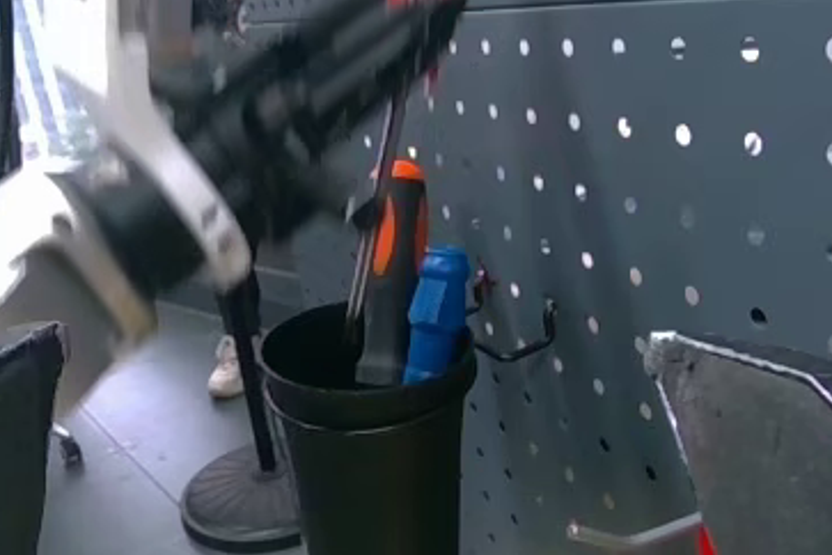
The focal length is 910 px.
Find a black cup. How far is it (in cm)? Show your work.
Position in the image: (374, 448)
Opposite edges: (291, 464), (460, 479)
Size in the image = √((460 − 291)² + (479 − 464)²) = 170 px
True size ≈ 6.5 cm
Depth = focal length × true size ÷ size in the image = 910 × 6.5 ÷ 170 = 34.8 cm
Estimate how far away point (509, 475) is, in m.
0.418
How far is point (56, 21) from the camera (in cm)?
25.5
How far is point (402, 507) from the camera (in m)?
0.339
